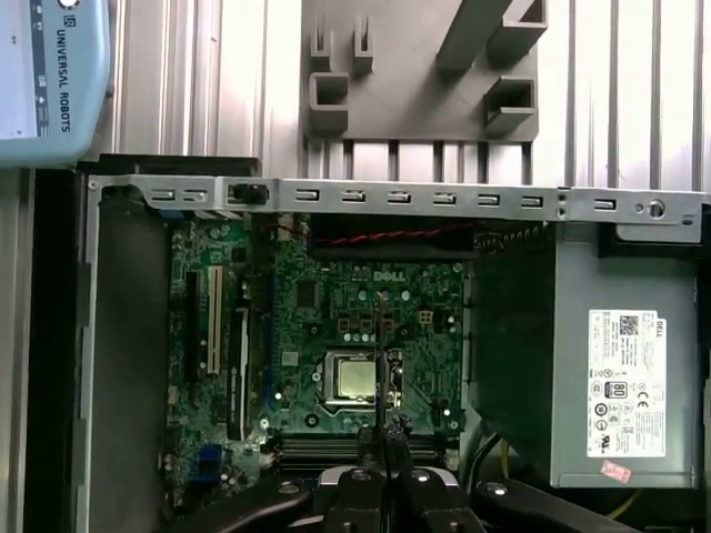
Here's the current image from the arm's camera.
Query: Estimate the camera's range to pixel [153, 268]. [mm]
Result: approx. 327 mm
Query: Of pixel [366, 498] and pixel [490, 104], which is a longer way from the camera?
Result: pixel [490, 104]
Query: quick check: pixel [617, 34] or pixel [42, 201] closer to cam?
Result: pixel [42, 201]
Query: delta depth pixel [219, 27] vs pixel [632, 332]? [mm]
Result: approx. 151 mm
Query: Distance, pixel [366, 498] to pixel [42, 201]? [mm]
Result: approx. 202 mm
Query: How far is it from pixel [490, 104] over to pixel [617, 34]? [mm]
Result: approx. 143 mm
